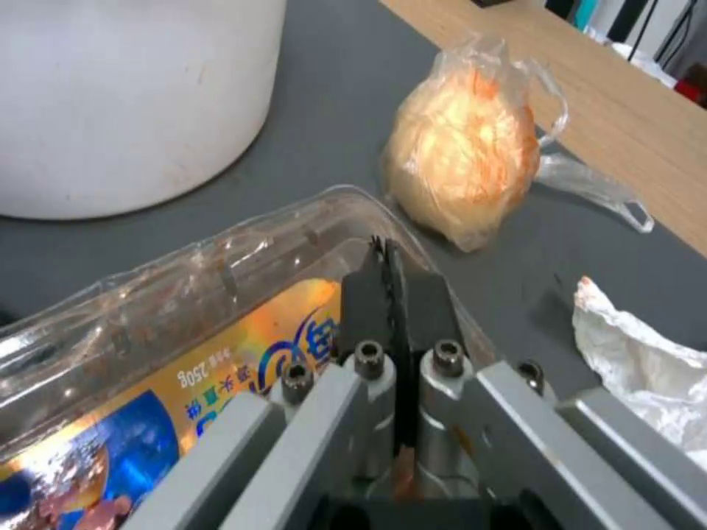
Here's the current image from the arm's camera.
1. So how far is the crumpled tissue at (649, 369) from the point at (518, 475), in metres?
about 0.123 metres
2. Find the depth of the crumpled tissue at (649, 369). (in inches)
about 6.0 inches
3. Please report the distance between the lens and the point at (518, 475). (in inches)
about 2.8 inches
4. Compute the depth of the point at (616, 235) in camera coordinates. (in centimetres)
about 23.5 centimetres
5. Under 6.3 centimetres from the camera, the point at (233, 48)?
no
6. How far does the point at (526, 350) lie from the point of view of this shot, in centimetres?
about 17.2 centimetres
